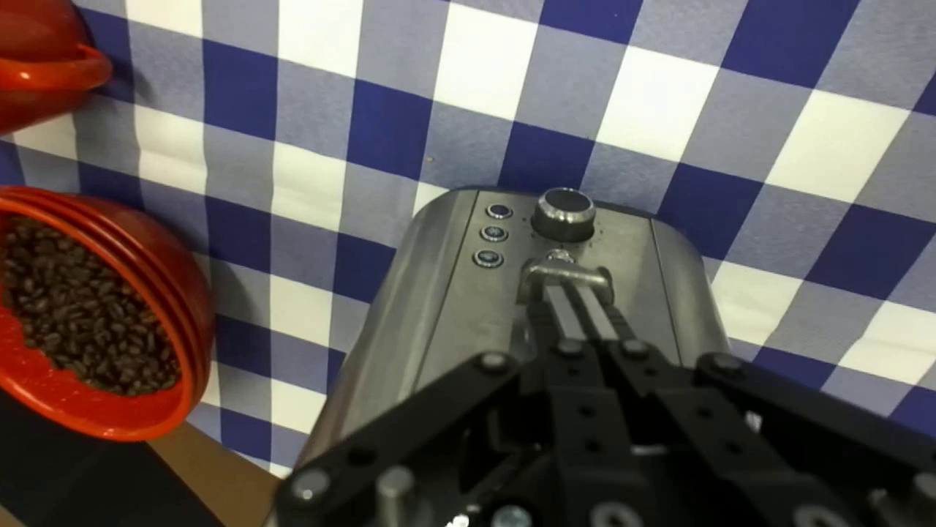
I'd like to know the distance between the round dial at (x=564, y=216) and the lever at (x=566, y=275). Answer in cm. 4.2 centimeters.
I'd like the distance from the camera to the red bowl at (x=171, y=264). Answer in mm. 285 millimeters.
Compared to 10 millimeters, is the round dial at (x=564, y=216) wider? Yes.
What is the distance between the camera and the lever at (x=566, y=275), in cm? 18.4 centimeters.
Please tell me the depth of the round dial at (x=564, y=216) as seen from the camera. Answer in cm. 21.9 centimeters.
